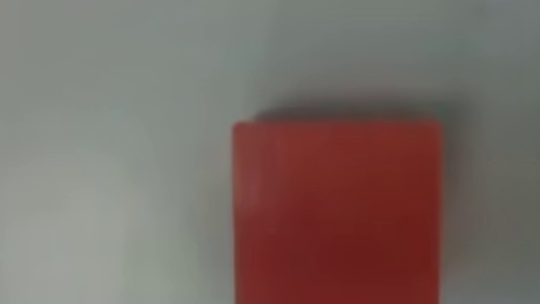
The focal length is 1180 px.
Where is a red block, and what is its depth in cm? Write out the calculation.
Position in the image: (336, 197)
Opposite edges: (234, 226), (439, 226)
Span in pixels = 439 - 234 = 205 px
Actual span ≈ 3.9 cm
Distance from the camera = focal length × actual span / span in pixels = 1180 × 3.9 / 205 = 22.4 cm
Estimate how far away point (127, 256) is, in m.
0.27
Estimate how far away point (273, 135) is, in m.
0.23
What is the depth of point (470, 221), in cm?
26.4
